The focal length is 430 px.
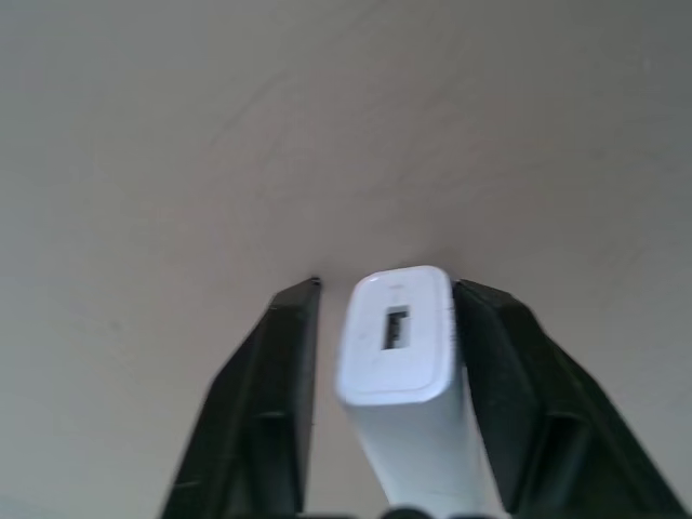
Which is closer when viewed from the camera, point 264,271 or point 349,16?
point 349,16

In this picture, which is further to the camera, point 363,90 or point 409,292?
point 409,292

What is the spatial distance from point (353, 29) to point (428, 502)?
0.352 feet

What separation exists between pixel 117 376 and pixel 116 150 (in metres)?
0.073

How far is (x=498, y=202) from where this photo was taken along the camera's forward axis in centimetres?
9.1

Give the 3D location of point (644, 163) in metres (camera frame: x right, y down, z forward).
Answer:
(0.062, -0.020, 0.086)

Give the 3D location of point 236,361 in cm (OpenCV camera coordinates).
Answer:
(-2.0, 1.9, 7.9)

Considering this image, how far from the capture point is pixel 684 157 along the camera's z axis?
0.086m

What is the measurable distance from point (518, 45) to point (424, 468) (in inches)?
3.46

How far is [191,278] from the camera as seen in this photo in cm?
10.4

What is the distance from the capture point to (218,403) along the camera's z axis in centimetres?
6.9

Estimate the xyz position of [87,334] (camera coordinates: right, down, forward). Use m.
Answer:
(-0.071, 0.020, 0.116)

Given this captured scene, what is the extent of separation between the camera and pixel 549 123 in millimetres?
81

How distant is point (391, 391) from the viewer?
0.082 metres

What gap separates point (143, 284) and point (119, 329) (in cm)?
1.9

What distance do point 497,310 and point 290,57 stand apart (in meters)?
0.062

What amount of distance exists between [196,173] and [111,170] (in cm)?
1.7

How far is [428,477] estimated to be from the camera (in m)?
0.098

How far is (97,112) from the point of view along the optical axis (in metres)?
0.081

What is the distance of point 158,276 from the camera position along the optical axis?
4.09 inches
